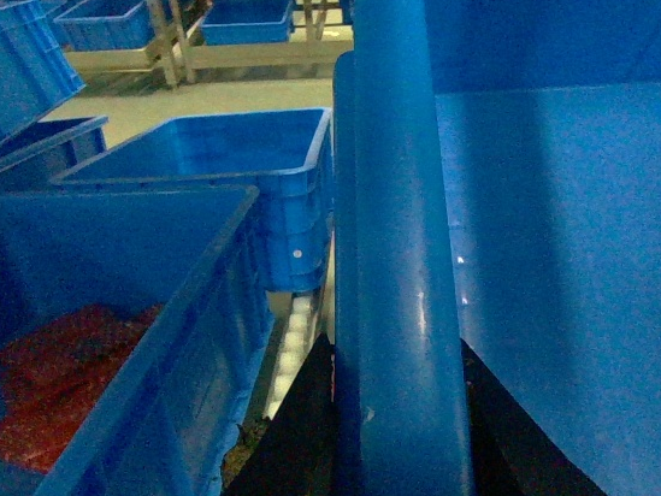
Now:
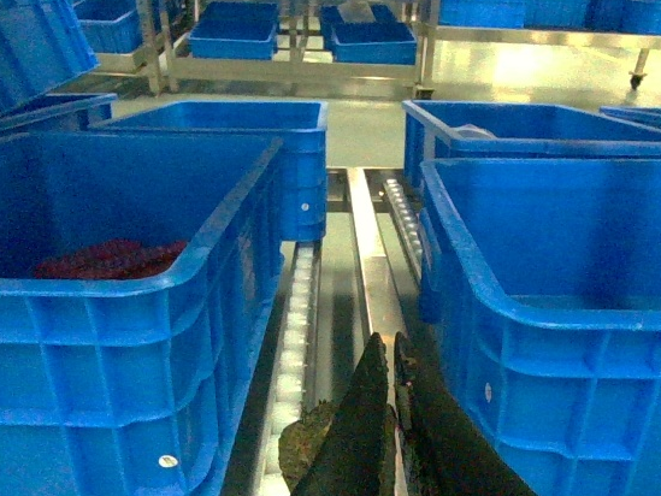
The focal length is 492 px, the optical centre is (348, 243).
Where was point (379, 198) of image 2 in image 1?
hidden
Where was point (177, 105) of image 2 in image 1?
[170, 123]
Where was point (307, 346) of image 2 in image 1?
hidden
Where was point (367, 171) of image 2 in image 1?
hidden
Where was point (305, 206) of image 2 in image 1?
[297, 253]
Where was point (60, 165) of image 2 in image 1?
[20, 230]
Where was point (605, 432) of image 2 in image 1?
out of view
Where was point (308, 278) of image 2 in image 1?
[300, 346]
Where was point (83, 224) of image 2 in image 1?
[54, 290]
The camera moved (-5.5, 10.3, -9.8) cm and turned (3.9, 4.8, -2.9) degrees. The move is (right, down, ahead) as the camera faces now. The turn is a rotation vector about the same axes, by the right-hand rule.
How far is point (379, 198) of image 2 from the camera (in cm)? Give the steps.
Match in image 1: hidden, so can't triangulate
Depth ≈ 109.4 cm
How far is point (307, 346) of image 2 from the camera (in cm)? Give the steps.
Match in image 1: hidden, so can't triangulate
Depth ≈ 49.9 cm
